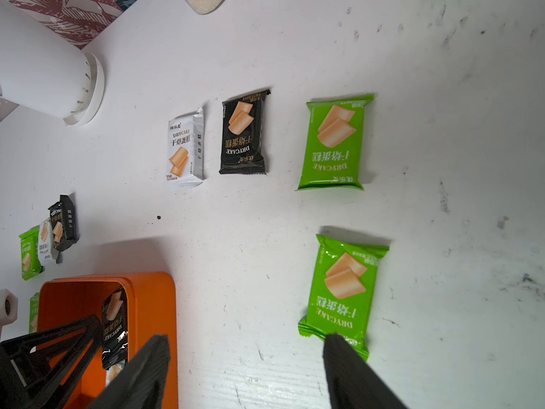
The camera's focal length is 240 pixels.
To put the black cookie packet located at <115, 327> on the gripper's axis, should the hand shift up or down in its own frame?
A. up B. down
B.
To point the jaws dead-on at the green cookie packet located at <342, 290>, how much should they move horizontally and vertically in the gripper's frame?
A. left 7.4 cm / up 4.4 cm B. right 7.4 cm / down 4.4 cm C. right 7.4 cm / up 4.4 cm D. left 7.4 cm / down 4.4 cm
B.
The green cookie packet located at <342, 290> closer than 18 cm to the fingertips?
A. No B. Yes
B.
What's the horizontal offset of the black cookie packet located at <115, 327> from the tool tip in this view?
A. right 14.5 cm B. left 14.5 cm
B.
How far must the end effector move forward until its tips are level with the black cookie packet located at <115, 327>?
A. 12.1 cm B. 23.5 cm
A.
